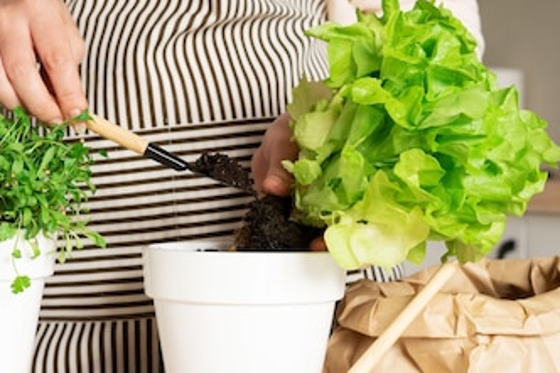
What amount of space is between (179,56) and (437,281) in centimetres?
43

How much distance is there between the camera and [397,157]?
2.87 feet

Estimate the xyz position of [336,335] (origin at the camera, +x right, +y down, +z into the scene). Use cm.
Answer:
(5, 12, 103)

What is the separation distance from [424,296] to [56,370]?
45 centimetres

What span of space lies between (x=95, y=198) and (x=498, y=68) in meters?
2.61

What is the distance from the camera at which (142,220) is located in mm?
1241

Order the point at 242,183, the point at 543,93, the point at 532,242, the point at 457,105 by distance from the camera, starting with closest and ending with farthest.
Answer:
the point at 457,105
the point at 242,183
the point at 532,242
the point at 543,93

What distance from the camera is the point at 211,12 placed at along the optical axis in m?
1.27

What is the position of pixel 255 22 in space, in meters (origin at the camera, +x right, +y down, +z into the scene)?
(-0.02, -0.17, 1.29)

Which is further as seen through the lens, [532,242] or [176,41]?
[532,242]

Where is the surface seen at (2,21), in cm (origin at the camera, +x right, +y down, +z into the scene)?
(-22, -13, 98)

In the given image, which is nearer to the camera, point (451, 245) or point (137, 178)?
point (451, 245)

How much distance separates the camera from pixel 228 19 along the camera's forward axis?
1.27 metres

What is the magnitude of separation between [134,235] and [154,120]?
12 cm

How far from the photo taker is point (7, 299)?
900 millimetres

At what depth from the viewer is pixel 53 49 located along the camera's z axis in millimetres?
967

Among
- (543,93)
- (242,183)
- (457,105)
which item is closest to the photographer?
(457,105)

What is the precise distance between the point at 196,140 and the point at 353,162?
40cm

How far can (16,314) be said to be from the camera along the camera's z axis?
910 mm

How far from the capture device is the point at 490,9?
148 inches

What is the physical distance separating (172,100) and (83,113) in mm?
318

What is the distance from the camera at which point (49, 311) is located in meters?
1.27

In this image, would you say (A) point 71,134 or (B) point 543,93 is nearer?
(A) point 71,134
